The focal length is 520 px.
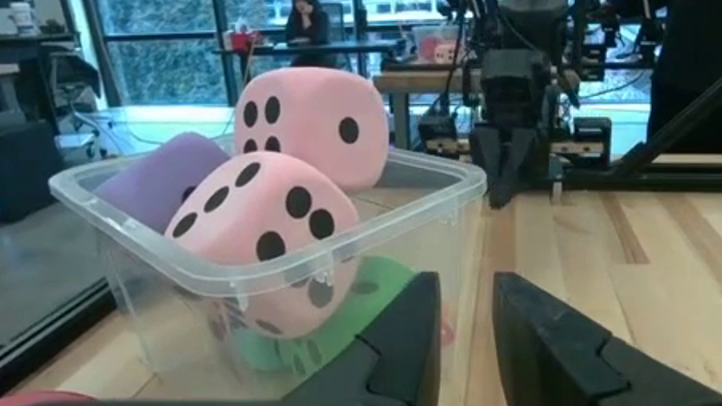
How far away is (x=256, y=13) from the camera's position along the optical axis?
4.471 m

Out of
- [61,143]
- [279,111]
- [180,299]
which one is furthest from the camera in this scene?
[61,143]

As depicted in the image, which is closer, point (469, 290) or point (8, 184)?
point (469, 290)

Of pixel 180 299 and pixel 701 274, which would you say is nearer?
pixel 180 299

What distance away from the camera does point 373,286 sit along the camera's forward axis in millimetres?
270

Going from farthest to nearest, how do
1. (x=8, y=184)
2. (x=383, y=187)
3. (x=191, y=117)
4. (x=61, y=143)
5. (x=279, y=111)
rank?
(x=191, y=117) > (x=61, y=143) > (x=8, y=184) > (x=383, y=187) > (x=279, y=111)

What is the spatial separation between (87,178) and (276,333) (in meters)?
0.217

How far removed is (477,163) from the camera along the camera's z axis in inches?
18.71

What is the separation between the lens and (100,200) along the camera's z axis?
1.047 ft

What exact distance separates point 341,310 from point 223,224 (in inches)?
2.83

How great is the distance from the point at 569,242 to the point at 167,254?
43.4 centimetres

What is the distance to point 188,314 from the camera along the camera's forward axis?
0.292 meters

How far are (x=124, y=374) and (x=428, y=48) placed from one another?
1.982m

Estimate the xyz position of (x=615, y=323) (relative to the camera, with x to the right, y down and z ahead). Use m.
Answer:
(0.205, 0.098, 0.396)

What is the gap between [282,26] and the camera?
14.524 feet

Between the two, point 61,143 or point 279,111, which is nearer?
point 279,111

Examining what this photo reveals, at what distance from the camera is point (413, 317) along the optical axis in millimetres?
81

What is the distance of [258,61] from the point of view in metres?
4.532

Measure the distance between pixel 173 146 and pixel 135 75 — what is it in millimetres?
5159

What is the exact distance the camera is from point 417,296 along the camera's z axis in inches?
3.56

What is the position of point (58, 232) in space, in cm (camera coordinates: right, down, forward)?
(-161.4, 15.9, 299.1)

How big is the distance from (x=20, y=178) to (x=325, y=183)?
354.8 centimetres

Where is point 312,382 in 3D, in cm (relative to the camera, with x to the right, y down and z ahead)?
(-0.5, 2.1, 6.2)
